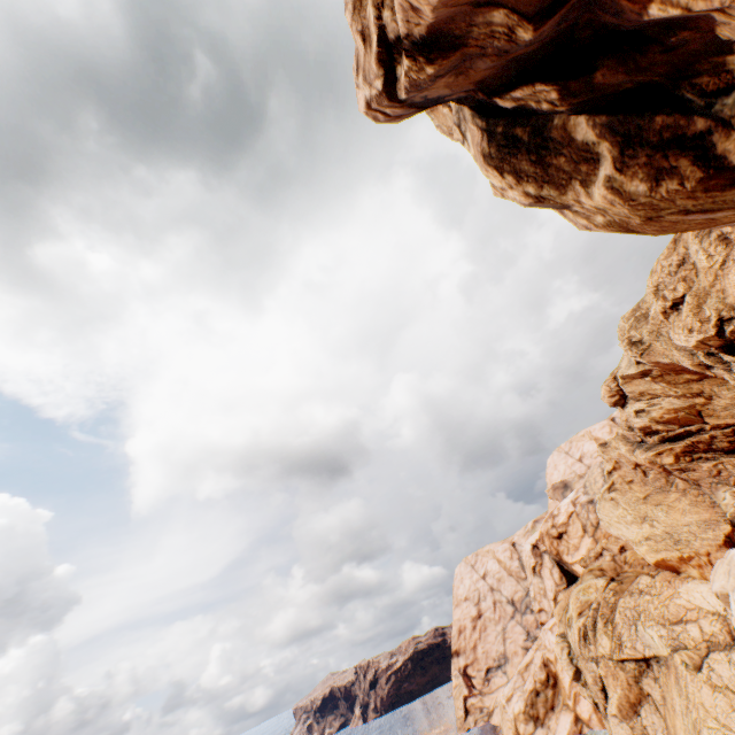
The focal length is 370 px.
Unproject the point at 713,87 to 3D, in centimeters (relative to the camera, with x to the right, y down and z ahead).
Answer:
(464, -375, 493)

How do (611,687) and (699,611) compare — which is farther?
(611,687)

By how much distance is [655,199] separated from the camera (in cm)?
595

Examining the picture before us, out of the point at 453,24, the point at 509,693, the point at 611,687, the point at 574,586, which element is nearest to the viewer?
the point at 453,24

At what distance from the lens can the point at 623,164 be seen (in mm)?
6148

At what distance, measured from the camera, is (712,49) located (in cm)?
451

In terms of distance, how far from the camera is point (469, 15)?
15.5 feet

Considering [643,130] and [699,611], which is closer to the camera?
[643,130]

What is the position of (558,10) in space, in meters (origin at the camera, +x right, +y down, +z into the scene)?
(2.21, -4.11, 4.24)

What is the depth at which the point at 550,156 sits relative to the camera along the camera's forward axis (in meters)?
7.18

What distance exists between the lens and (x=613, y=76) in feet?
17.1

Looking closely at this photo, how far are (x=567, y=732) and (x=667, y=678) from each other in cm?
2400

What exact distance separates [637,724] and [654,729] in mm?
1655

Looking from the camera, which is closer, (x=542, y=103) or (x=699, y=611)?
(x=542, y=103)

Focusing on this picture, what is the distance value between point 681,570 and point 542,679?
105 ft

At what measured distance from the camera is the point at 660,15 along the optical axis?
387 cm

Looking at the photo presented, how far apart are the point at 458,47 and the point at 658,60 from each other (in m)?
2.60

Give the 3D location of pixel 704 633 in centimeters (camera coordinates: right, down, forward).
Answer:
(3362, 2652, 3666)

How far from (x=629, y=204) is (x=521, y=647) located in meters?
99.5

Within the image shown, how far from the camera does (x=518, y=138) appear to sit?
753 cm

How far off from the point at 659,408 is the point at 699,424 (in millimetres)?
3158

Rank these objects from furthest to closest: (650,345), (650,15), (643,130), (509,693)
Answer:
1. (509,693)
2. (650,345)
3. (643,130)
4. (650,15)

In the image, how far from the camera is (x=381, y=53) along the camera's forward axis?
655cm
